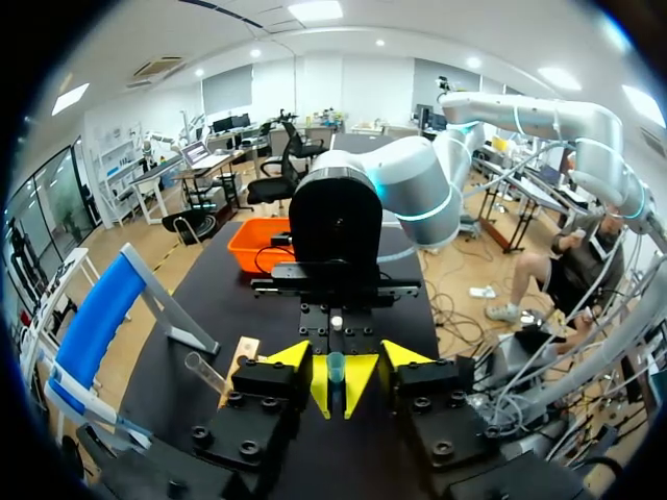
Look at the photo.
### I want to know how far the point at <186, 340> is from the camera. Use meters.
0.380 m

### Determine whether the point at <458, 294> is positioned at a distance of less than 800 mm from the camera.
no

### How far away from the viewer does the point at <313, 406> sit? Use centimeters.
32.2 cm

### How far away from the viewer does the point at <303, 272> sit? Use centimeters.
17.1 cm

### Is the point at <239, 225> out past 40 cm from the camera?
yes

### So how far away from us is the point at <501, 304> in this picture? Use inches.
55.5 in

